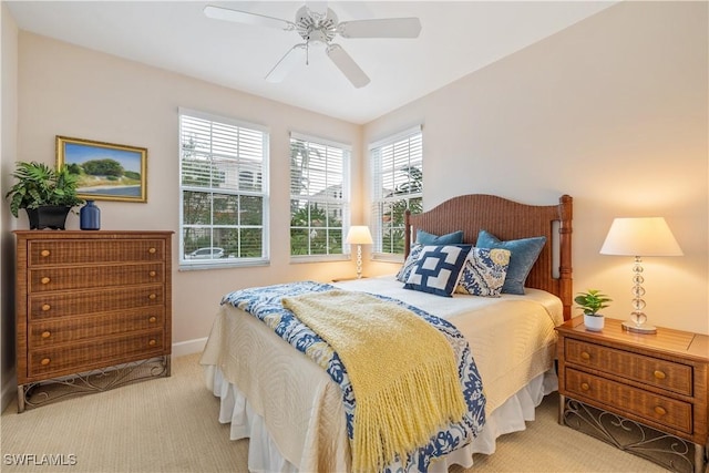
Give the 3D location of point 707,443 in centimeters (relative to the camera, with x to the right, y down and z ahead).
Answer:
(170, 100, 153)

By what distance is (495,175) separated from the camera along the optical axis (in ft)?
9.45

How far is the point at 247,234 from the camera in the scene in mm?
3508

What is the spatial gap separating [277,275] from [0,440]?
2286 millimetres

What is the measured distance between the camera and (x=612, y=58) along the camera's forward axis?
7.20 feet

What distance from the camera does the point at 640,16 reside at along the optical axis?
81.4 inches

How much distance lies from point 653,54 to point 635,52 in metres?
0.10

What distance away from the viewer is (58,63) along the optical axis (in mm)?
2531

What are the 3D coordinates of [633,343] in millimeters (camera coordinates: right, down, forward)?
(1467, 566, 1672)

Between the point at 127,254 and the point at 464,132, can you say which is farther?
the point at 464,132

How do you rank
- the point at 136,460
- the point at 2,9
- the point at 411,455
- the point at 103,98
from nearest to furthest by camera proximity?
1. the point at 411,455
2. the point at 136,460
3. the point at 2,9
4. the point at 103,98

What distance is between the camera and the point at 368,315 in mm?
1527

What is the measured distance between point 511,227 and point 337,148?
2.44m

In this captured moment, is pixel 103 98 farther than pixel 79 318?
Yes

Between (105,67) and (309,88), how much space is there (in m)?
1.76

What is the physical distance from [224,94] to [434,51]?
83.6 inches

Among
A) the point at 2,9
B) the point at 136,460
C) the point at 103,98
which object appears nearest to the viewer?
the point at 136,460

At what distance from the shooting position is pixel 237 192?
343 cm

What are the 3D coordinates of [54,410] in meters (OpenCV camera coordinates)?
(-1.98, 1.15, 2.09)

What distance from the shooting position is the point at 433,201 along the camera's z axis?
11.3 feet

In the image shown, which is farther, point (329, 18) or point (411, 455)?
point (329, 18)

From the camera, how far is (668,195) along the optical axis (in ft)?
6.50

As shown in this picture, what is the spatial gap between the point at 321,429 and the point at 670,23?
2.99 meters
